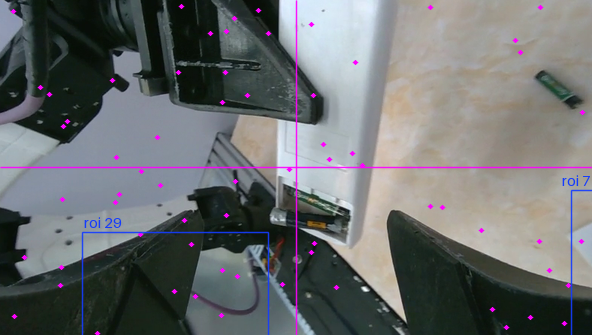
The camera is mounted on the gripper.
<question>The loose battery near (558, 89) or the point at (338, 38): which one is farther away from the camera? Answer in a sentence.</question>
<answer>Of the loose battery near (558, 89) and the point at (338, 38), the more distant from the viewpoint is the loose battery near (558, 89).</answer>
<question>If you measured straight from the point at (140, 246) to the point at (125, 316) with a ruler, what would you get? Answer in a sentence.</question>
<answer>The point at (125, 316) lies at a distance from the point at (140, 246) of about 2.0 cm.</answer>
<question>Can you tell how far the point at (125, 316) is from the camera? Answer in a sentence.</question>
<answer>The distance between the lens and the point at (125, 316) is 8.2 cm.</answer>
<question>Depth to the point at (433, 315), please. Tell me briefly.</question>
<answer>The point at (433, 315) sits 9.5 cm from the camera.</answer>
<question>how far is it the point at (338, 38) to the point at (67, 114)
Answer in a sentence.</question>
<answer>A straight line from the point at (338, 38) to the point at (67, 114) would be 22.2 cm long.</answer>
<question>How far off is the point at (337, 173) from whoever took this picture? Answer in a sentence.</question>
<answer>The distance from the camera to the point at (337, 173) is 15.9 cm.</answer>
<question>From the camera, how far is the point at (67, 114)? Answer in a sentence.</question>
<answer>From the viewpoint of this photo, the point at (67, 114) is 24.7 cm away.</answer>
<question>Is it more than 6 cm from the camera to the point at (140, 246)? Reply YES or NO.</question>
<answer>YES</answer>
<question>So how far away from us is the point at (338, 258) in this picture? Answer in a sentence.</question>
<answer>The estimated depth of the point at (338, 258) from the camera is 44.5 cm.</answer>
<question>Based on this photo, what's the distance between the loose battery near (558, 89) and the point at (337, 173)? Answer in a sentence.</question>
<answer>The direct distance between the loose battery near (558, 89) and the point at (337, 173) works out to 24.2 cm.</answer>
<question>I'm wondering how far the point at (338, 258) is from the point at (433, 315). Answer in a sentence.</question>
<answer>A string stretched from the point at (433, 315) to the point at (338, 258) would measure 35.9 cm.</answer>
